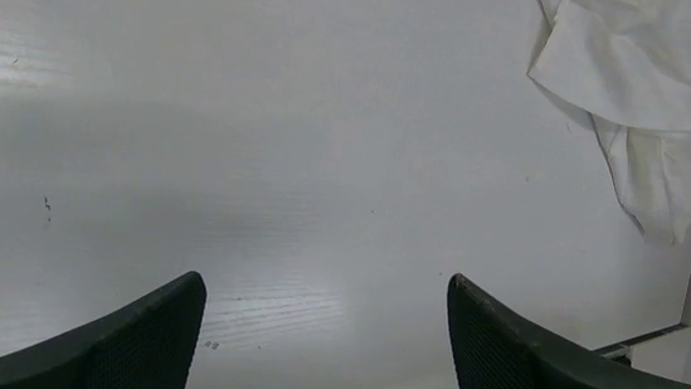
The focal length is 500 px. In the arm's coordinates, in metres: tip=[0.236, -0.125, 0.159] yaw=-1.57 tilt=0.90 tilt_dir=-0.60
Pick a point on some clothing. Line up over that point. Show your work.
Clothing: at (657, 44)
Spot straight below the gripper: (173, 214)
Gap right in the picture ≈ 0.392 m
Gap up in the picture ≈ 0.121 m
Picture right, in the arm's axes = (cos(yaw), sin(yaw)) = (cos(-1.57), sin(-1.57)) = (0.001, -1.000)
Picture up, in the arm's axes = (-sin(yaw), cos(yaw)) = (1.000, 0.001)
Move = gap right * picture right + gap up * picture up = 0.392 * (0.001, -1.000) + 0.121 * (1.000, 0.001) = (0.121, -0.392) m
New position = tip + move = (0.236, -0.125) + (0.121, -0.392) = (0.357, -0.517) m
Distance to move = sqrt(0.121^2 + (-0.392)^2) = 0.410 m
Already lined up (within 0.02 m)? 0.410 >= 0.02, so no
